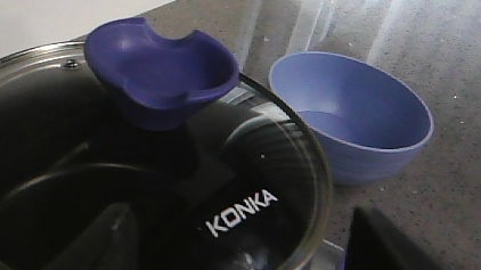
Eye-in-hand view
In gripper-forward terms, how far away is the pot at pixel <209, 219> from the tips? I need it in centimetres. Reply in plain English.
Approx. 8.1 cm.
Could you work out how far sideways the hand needs to shift to line up with the lighter blue bowl at pixel <372, 124>? I need it in centimetres. Reply in plain English.
Close to 12.8 cm to the right.
From the fingertips, how far forward (along the gripper axis) is the lighter blue bowl at pixel <372, 124>? I need it in centimetres. Reply in plain English.
40.0 cm more.
aim check on the pot at pixel <209, 219>, tolerance 2 cm
Answer yes or no.
No.
